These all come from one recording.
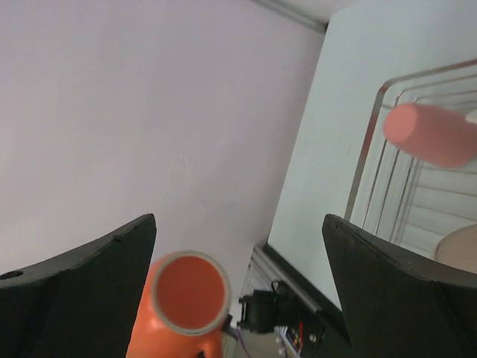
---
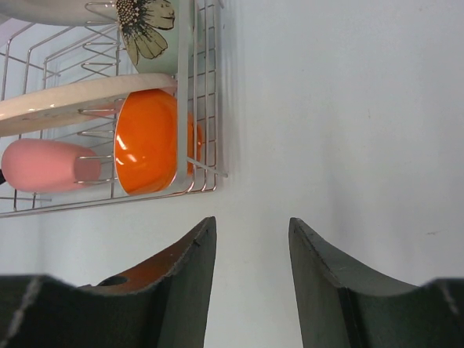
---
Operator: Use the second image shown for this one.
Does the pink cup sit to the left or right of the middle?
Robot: Left
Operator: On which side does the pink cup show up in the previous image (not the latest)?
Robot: Right
